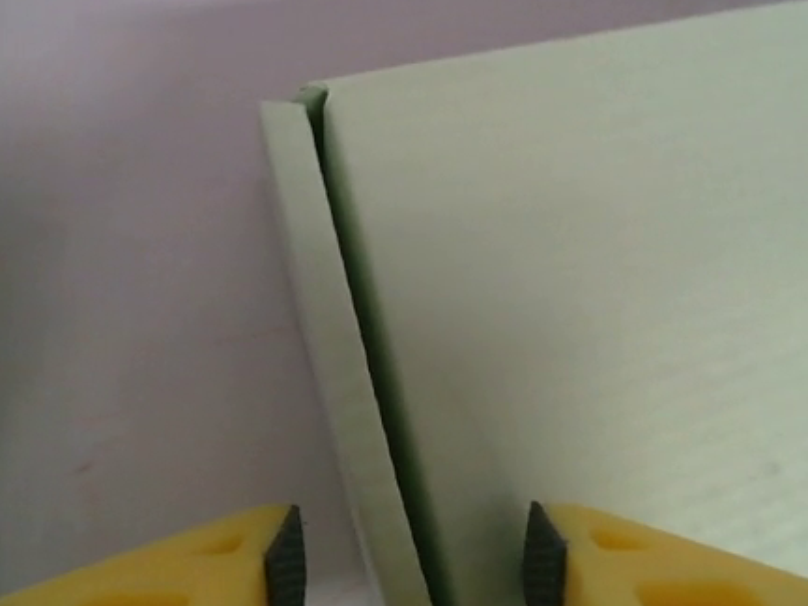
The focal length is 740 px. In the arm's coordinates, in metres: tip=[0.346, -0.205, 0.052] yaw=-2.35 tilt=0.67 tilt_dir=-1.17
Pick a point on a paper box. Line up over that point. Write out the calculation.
Paper box: pixel (668, 275)
Spot straight below the gripper: (413, 537)
Gap right in the picture ≈ 0.043 m
Gap up in the picture ≈ 0.036 m
Picture right, in the arm's axes = (cos(yaw), sin(yaw)) = (cos(-2.35), sin(-2.35)) = (-0.703, -0.711)
Picture up, in the arm's axes = (-sin(yaw), cos(yaw)) = (0.711, -0.703)
Move = gap right × picture right + gap up × picture up = 0.043 × (-0.703, -0.711) + 0.036 × (0.711, -0.703) = (-0.005, -0.056) m
New position = tip + move = (0.346, -0.205) + (-0.005, -0.056) = (0.341, -0.261) m
Distance to move = √((-0.005)² + (-0.056)²) = 0.056 m
Lined up before the move (within 0.02 m)? 0.056 ≥ 0.02, so no
